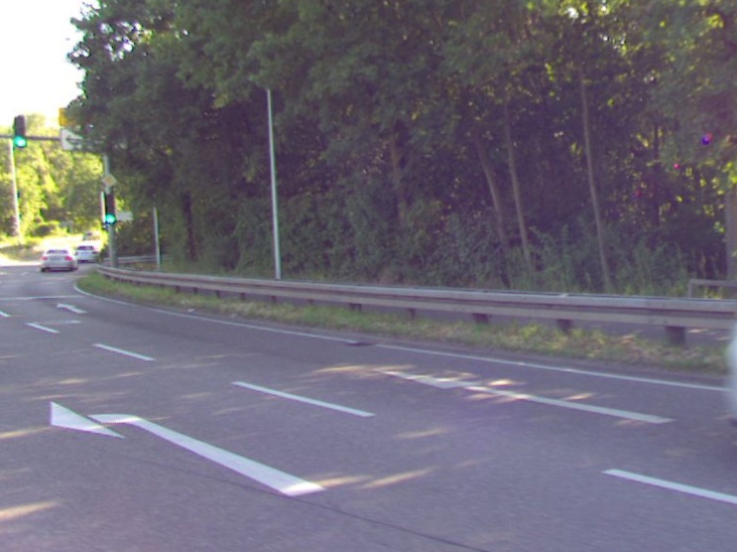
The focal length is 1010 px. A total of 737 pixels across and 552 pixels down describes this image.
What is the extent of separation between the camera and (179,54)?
30606 millimetres

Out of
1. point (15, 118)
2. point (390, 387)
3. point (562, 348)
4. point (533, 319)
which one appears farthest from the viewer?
point (15, 118)

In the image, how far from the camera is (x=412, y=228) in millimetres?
22895

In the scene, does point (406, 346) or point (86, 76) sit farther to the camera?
point (86, 76)

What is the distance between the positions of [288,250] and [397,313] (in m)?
13.7

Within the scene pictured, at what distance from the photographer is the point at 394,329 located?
628 inches

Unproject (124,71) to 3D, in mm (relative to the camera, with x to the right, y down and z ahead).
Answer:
(-6844, -5747, 30396)

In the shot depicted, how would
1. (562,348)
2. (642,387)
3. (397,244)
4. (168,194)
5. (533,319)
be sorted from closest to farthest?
(642,387) → (562,348) → (533,319) → (397,244) → (168,194)

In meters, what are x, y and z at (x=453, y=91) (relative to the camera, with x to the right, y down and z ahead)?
(1.73, -3.66, 20.37)

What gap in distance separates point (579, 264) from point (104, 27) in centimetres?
1987

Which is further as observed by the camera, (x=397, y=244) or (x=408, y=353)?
(x=397, y=244)

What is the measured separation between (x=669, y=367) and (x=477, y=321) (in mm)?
6454

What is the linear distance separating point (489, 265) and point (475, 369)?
26.5 ft

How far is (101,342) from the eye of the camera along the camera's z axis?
17774 mm

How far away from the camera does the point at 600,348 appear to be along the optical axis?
12.0 meters

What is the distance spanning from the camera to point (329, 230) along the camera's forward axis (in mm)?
27188

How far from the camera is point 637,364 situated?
1107 centimetres

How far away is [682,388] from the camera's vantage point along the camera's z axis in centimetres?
972

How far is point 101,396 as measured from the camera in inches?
429

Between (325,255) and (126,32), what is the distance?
33.7ft

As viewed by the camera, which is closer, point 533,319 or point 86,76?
point 533,319

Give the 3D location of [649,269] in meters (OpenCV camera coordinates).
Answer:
(5.06, -0.10, 17.62)

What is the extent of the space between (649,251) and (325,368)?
755 cm
